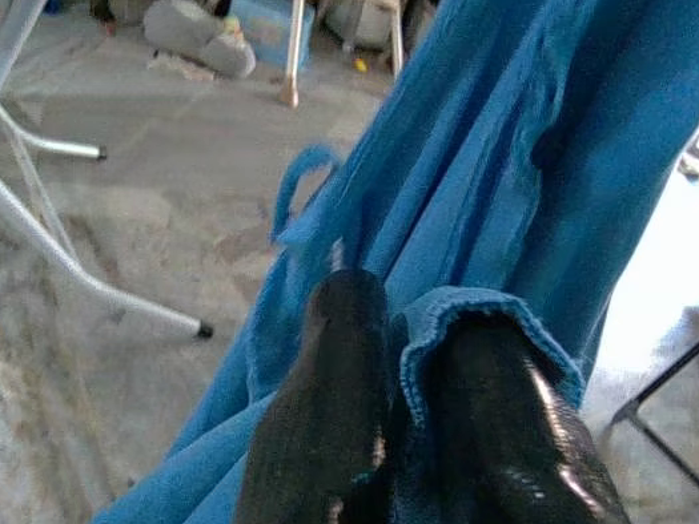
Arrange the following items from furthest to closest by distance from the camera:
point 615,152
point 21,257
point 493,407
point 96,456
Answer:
point 21,257 > point 96,456 > point 615,152 > point 493,407

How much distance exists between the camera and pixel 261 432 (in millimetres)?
64

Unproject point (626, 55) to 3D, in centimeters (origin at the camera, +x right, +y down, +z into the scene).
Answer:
(5.3, -4.0, 10.2)

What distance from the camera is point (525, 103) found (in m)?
0.104

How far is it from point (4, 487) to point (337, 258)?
79.9cm

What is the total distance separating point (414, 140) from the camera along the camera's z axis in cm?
11.8

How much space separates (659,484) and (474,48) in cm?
126.6

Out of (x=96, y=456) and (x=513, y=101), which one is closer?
(x=513, y=101)

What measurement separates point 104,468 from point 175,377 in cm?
17.9

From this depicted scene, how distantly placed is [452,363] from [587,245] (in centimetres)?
5.1

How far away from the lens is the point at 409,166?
0.391ft

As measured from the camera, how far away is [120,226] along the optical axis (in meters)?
1.114

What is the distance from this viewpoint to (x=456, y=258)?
103mm

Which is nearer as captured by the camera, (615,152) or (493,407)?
(493,407)

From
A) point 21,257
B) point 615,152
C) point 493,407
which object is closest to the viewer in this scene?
point 493,407

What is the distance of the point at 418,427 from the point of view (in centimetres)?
6.7

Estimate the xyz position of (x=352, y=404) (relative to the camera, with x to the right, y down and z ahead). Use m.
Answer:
(0.000, 0.016, 0.061)

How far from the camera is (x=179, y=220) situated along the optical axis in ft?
3.884

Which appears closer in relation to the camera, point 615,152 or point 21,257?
point 615,152

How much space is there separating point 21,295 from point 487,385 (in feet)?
3.410

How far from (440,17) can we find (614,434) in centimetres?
126.4

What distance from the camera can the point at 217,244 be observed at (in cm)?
116.6

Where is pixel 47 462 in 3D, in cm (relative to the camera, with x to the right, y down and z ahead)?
(-41.8, 27.8, 75.3)
